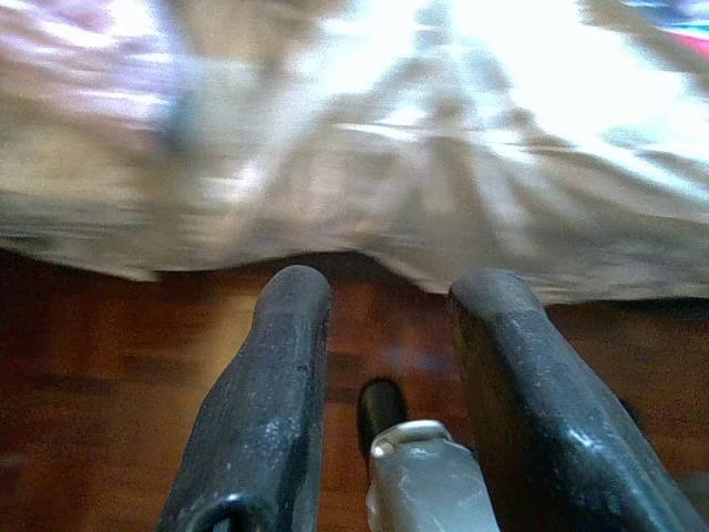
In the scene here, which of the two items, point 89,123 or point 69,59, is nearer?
point 69,59

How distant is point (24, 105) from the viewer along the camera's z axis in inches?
11.19

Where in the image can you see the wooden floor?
(100, 367)

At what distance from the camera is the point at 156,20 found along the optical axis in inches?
10.32

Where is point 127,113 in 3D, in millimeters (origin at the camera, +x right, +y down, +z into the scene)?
(-137, -89, 260)

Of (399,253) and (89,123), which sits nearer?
(89,123)

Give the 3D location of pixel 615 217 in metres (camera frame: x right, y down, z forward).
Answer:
(0.173, -0.033, 0.304)

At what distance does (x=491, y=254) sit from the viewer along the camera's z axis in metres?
0.354

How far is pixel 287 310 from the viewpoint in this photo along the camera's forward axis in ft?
0.254

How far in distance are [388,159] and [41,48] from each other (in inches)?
7.79

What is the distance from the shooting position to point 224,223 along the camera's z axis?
33.6cm

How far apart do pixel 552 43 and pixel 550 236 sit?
0.426 feet

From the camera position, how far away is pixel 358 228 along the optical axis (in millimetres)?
340

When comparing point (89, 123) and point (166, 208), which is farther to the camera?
point (166, 208)

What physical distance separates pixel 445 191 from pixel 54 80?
0.772ft

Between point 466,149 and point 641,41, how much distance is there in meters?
0.120

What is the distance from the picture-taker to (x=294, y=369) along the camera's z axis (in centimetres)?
6.4

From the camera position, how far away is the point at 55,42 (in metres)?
0.232
